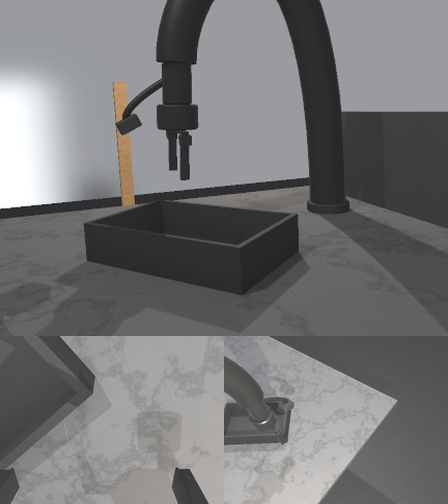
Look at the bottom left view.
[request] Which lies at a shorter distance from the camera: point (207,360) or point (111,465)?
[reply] Point (207,360)
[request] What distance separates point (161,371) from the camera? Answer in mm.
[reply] Roughly 195 millimeters
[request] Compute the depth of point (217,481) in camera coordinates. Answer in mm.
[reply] Roughly 265 millimeters
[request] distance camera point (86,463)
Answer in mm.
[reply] Roughly 241 millimeters
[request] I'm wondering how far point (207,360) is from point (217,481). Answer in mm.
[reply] Roughly 171 millimeters
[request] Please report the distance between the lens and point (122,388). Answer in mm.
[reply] Roughly 200 millimeters
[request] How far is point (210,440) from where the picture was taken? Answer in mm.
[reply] Roughly 235 millimeters
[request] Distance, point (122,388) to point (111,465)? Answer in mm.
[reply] Roughly 102 millimeters
